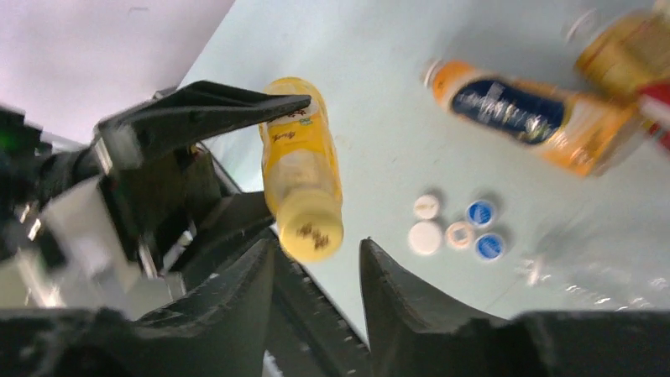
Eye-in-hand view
Could you work out how far sideways the hand must move to line up with the yellow cap seen at x=310, y=224 in meters? Number only. Count left as positive. -> 0.002
Find the depth of the dark-blue label seen at x=513, y=111. I need it in meters. Number only. -> 0.353
Q: how far are the fingertips from the orange-yellow bottle seen at x=569, y=126 in meters? Number only. -> 0.302
The yellow bottle seen at x=300, y=165 or the blue cap seen at x=490, y=243 — which is the hand nearer to? -> yellow bottle
How far must I translate sideways so my jaws align with the dark-blue label seen at x=513, y=111 in meters? Number only. Count left as positive. -> -0.194
How far does the hand have to reach forward to get level with the yellow cap seen at x=310, y=224 in meters? Number only. -> 0.013
